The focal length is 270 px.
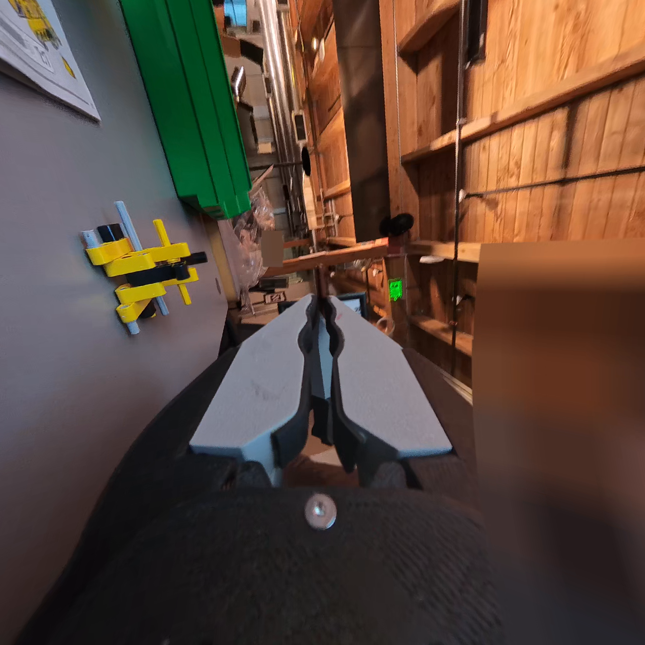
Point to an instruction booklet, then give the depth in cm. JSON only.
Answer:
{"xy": [35, 52], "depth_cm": 12.5}

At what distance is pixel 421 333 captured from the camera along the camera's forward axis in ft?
14.851

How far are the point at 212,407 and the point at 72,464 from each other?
6.9 centimetres

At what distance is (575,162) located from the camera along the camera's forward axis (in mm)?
2188

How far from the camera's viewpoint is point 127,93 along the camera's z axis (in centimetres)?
26.0

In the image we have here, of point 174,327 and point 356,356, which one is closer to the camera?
point 356,356

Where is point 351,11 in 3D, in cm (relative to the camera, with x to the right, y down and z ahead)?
(35.3, -382.1, 332.9)

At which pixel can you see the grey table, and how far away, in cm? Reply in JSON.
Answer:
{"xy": [70, 384], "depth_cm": 10.4}

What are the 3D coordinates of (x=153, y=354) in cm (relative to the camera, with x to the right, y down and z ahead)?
(-11.3, 2.1, 18.1)

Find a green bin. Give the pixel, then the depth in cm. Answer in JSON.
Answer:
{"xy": [195, 104], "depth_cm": 34.8}

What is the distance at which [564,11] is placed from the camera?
80.53 inches

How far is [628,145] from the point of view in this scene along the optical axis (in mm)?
1875

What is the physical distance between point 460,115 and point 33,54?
3.418 metres

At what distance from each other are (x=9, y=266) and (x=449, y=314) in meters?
4.358

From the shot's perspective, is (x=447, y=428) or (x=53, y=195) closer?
(x=447, y=428)

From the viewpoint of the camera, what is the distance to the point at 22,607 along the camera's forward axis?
7.0cm

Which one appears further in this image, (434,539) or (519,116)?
(519,116)

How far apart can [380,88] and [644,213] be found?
10.803 feet

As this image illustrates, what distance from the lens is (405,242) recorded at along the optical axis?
429.2 centimetres

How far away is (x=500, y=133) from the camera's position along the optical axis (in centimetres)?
273.2
